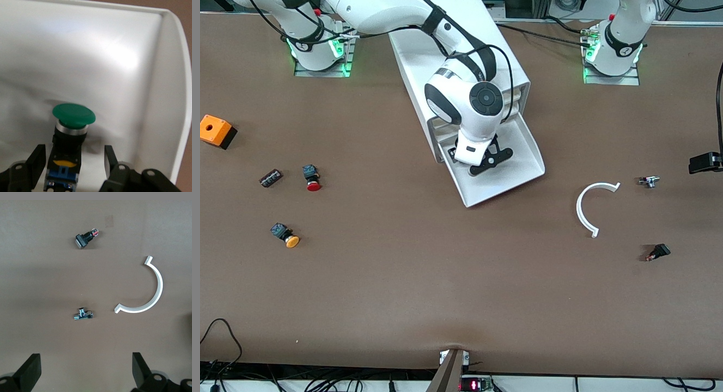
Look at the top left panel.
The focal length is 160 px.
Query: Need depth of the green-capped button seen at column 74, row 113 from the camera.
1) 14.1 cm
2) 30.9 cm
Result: 1
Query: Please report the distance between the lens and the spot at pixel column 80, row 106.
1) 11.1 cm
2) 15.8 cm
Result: 2
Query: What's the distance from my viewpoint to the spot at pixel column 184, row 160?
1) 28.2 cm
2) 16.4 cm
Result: 1
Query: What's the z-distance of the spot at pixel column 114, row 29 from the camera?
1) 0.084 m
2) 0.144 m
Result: 2
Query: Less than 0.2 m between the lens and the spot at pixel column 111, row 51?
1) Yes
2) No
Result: 1
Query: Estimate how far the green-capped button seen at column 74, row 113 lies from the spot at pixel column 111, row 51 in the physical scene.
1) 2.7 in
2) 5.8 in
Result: 1
